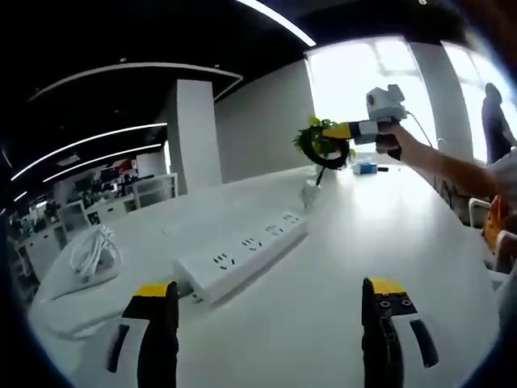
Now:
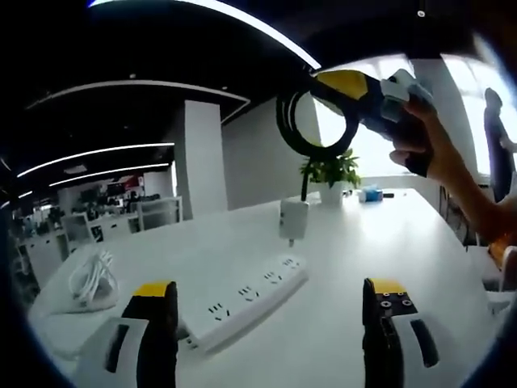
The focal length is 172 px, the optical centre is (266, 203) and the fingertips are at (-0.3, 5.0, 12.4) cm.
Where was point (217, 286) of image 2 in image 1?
[220, 240]
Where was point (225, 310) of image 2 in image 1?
[230, 260]
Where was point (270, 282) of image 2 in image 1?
[271, 234]
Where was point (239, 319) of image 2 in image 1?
[244, 270]
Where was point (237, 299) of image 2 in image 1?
[241, 249]
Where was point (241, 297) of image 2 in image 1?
[245, 247]
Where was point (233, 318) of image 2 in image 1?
[238, 268]
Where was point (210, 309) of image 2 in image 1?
[215, 259]
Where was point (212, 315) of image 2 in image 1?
[217, 265]
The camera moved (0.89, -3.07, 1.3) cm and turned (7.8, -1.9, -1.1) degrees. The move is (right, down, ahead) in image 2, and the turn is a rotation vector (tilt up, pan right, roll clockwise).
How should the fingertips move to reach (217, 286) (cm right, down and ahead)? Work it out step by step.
Match in image 1: (220, 240)
Lens distortion: too large to triangulate
Estimated depth ≈ 20.0 cm
Right of the camera ≈ -6.4 cm
Down from the camera ≈ 10.9 cm
Offset = (right, down, depth) - fingertips = (-6.4, 10.9, 20.0) - (-0.3, 5.0, 12.4) = (-6.1, 5.9, 7.6) cm
Would closing now pinch that exact spot? no
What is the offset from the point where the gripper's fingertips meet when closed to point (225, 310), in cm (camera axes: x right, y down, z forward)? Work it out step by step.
Match in image 1: (230, 260)
Lens distortion: too large to triangulate
Estimated depth ≈ 15.5 cm
Right of the camera ≈ -4.4 cm
Down from the camera ≈ 11.5 cm
Offset = (right, down, depth) - fingertips = (-4.4, 11.5, 15.5) - (-0.3, 5.0, 12.4) = (-4.1, 6.5, 3.1) cm
Would closing now pinch that exact spot? no
